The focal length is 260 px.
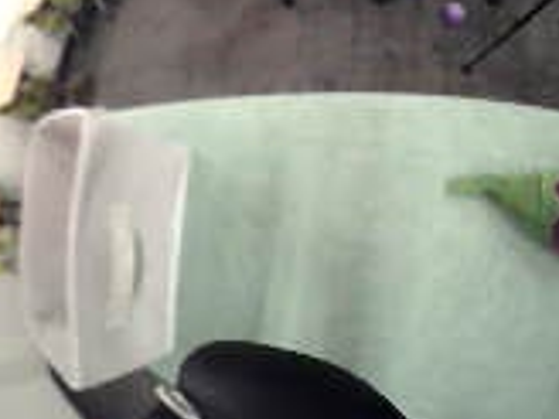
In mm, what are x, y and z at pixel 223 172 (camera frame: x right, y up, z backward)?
(-73, 49, -342)

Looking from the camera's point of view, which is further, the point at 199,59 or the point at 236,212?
the point at 199,59

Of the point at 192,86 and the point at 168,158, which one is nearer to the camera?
the point at 168,158

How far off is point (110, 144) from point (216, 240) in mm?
177

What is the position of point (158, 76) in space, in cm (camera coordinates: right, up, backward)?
(-76.3, 84.0, -142.6)

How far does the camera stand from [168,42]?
140.9 centimetres

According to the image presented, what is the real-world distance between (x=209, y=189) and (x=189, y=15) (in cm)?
165.7

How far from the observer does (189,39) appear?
1341 millimetres

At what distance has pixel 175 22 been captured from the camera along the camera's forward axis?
1.398m

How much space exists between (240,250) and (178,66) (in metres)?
1.487

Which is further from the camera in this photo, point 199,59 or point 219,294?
point 199,59

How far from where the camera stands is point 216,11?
127.2cm

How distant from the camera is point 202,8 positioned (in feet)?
4.300

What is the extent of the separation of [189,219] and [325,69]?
98.7 centimetres

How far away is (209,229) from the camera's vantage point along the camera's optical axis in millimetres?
346

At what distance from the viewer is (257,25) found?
1.172 m

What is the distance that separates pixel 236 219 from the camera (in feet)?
1.085

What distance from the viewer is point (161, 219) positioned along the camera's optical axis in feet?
1.096

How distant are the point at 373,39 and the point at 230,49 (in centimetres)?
74.6

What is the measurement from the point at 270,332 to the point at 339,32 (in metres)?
1.205

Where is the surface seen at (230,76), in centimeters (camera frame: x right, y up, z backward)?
(-24.3, 68.5, -123.1)
